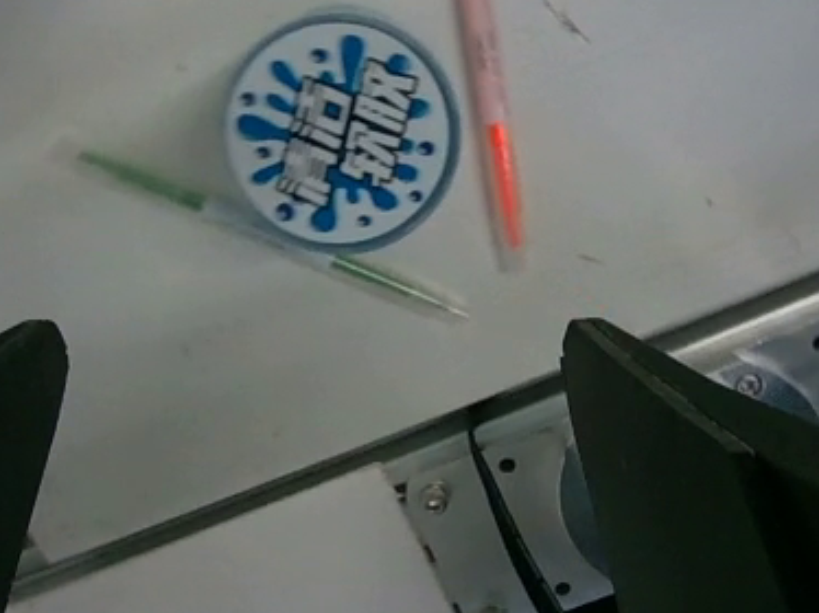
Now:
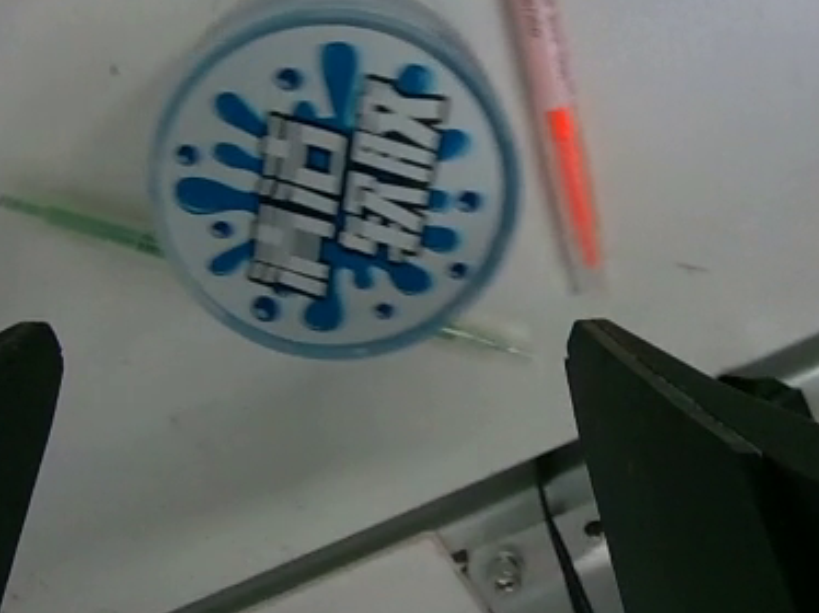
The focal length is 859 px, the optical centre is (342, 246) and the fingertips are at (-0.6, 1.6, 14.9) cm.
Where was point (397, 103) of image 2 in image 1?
[386, 78]
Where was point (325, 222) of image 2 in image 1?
[332, 154]
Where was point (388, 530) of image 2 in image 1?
[344, 461]
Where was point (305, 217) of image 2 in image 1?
[319, 149]
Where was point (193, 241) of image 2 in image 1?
[244, 159]
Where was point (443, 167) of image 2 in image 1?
[411, 123]
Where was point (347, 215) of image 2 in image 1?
[347, 151]
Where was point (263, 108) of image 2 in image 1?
[301, 73]
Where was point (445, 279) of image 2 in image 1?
[406, 201]
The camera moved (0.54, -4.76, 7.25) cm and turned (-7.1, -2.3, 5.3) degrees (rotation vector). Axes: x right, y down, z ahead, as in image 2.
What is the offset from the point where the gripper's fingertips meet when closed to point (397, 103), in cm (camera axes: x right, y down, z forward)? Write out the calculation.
Match in image 1: (386, 78)
Lens distortion: small
Corrected for the turn = (386, 78) rotated by (7.1, 2.3, -5.3) degrees = (401, -41)
Parallax in y = -41 - 103 = -144 px
Pixels from centre = -41 - 246 = -287 px
Depth = (focal length * move down - pixels from centre * move ahead) / parallax = (859 * (-4.76) - (-287) * 7.25) / (-144) = (-4088.84 - (-2080.75)) / (-144) = -2008.09 / (-144) = 13.9 cm
Right of the camera = (x - centre x) * depth / focal length = (397 - 342) * 13.9 / 859 = 0.9 cm
Down from the camera = (y - centre y) * depth / focal length = (103 - 246) * 13.9 / 859 = -2.3 cm
From the fingertips = (right, down, depth) - fingertips = (0.9, -2.3, 13.9) - (-0.6, 1.6, 14.9) = (1.5, -3.9, -1.0) cm
If I closed now, would that point be between the fingertips? no
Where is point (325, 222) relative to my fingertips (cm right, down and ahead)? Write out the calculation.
Match in image 1: (332, 154)
Lens distortion: small
Corrected for the turn = (332, 154) rotated by (7.1, 2.3, -5.3) degrees = (353, 44)
Parallax in y = 44 - 222 = -178 px
Pixels from centre = 44 - 246 = -202 px
Depth = (focal length * move down - pixels from centre * move ahead) / parallax = (859 * (-4.76) - (-202) * 7.25) / (-178) = (-4088.84 - (-1464.5)) / (-178) = -2624.34 / (-178) = 14.7 cm
Right of the camera = (x - centre x) * depth / focal length = (325 - 342) * 14.7 / 859 = -0.3 cm
Down from the camera = (y - centre y) * depth / focal length = (222 - 246) * 14.7 / 859 = -0.4 cm
From the fingertips = (right, down, depth) - fingertips = (-0.3, -0.4, 14.7) - (-0.6, 1.6, 14.9) = (0.3, -2.0, -0.2) cm
If I closed now, would that point be between the fingertips? maybe
